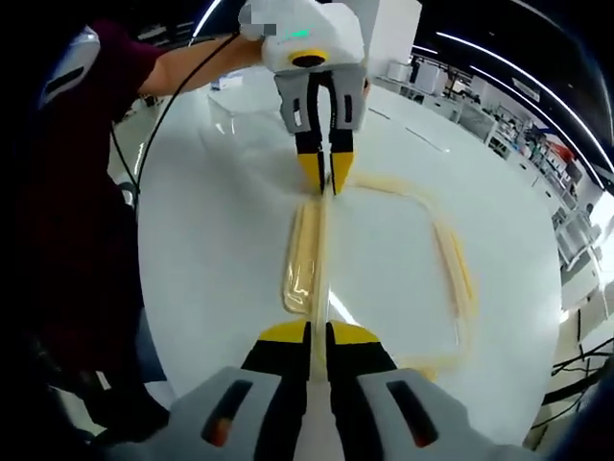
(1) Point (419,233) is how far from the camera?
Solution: 0.20 m
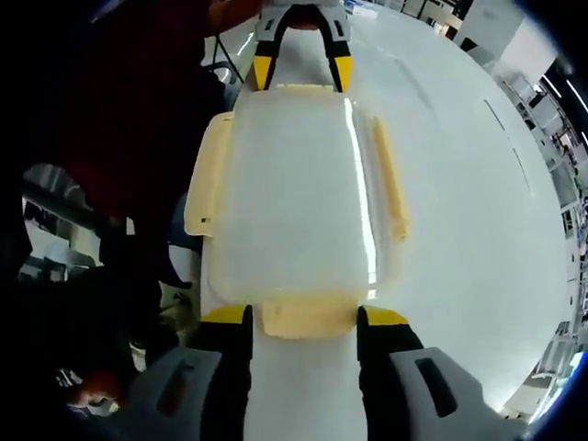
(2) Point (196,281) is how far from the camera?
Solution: 0.24 m
